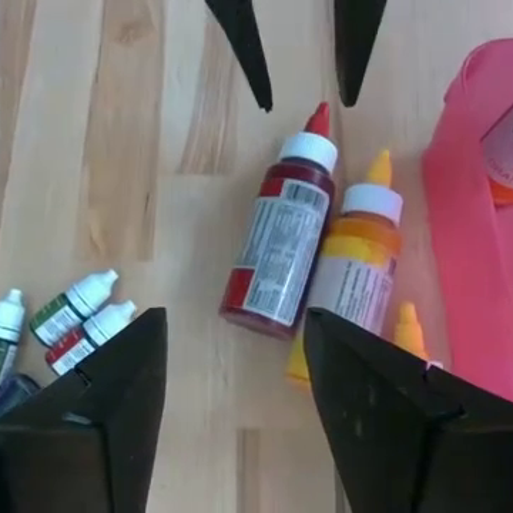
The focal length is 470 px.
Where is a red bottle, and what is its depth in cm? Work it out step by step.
Position in the image: (275, 264)
Edges: (255, 206), (325, 227)
Size in pixels = √((325 − 255)² + (227 − 206)²) = 73 px
True size ≈ 3.3 cm
Depth = focal length × true size / size in pixels = 470 × 3.3 / 73 = 21.2 cm
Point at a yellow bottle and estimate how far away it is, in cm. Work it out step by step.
Position in the image: (361, 250)
Edges: (331, 227), (399, 247)
Size in pixels = √((399 − 331)² + (247 − 227)²) = 71 px
True size ≈ 3.0 cm
Depth = focal length × true size / size in pixels = 470 × 3.0 / 71 = 19.9 cm
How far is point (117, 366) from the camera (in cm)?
7.5
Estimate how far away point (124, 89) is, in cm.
27.4
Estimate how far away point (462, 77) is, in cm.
18.2
